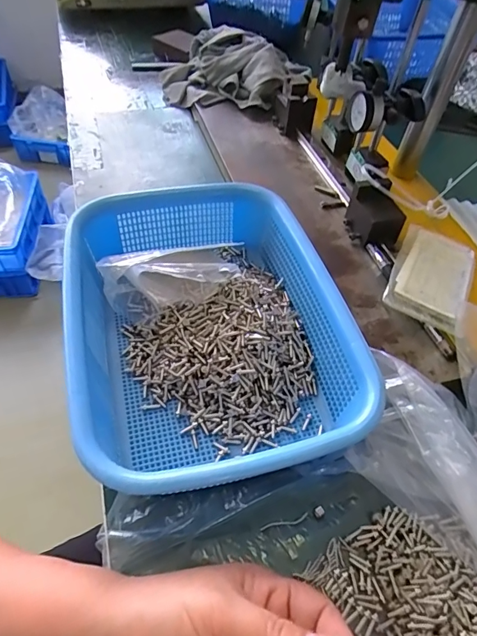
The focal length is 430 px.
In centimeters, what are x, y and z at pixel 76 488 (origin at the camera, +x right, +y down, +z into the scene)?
(-38.0, 40.0, 101.2)

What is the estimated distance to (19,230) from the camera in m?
1.408

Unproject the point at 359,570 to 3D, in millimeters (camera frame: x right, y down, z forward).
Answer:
(80, 166, 283)

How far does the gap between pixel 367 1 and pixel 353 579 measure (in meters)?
0.456

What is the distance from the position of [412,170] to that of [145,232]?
34.8 centimetres

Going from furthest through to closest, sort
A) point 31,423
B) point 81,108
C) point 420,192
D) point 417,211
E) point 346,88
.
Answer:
point 31,423 → point 81,108 → point 420,192 → point 417,211 → point 346,88

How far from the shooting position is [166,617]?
21.5cm

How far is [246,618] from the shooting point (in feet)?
0.689

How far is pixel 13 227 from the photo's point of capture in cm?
138.3

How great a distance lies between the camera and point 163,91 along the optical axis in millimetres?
722

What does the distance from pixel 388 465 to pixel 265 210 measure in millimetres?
263

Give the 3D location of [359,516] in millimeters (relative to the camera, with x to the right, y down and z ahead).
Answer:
(87, 142, 309)

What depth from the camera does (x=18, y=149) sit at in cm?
203.1

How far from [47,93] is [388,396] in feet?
6.986

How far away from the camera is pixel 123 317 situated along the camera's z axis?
0.410 meters

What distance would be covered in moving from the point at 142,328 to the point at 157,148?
325 mm

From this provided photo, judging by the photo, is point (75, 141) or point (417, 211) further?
point (75, 141)

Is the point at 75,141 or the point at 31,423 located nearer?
the point at 75,141

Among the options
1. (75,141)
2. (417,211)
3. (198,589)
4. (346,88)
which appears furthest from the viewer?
(75,141)

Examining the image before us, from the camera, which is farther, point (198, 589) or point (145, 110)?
point (145, 110)

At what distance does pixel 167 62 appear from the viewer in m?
0.746

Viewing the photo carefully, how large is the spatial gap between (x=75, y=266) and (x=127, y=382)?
108mm

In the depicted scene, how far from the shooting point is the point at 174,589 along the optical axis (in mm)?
227
